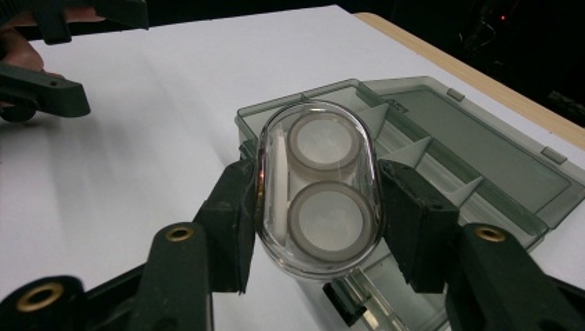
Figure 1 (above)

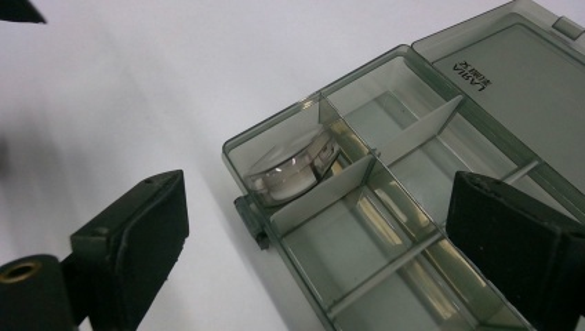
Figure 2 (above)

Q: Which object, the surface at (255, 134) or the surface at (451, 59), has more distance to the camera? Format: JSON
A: {"answer": "surface at (451, 59)"}
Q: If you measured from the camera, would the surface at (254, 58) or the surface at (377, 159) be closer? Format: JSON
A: {"answer": "surface at (377, 159)"}
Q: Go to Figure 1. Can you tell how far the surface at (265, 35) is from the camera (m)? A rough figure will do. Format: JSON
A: {"answer_m": 0.44}
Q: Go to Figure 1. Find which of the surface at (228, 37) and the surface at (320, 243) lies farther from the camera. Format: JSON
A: {"answer": "surface at (228, 37)"}
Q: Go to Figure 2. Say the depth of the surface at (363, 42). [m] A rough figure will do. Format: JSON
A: {"answer_m": 0.24}
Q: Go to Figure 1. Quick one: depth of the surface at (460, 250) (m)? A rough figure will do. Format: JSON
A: {"answer_m": 0.07}
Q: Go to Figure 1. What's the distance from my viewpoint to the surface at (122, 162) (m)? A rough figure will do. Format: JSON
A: {"answer_m": 0.25}
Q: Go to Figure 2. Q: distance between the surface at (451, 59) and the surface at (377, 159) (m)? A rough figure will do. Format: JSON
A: {"answer_m": 0.12}
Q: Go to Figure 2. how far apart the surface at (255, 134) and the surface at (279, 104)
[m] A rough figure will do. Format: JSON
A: {"answer_m": 0.06}
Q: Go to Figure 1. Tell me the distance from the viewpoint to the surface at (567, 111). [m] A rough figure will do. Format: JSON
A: {"answer_m": 1.30}
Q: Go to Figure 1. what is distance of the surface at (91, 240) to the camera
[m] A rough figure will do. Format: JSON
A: {"answer_m": 0.20}
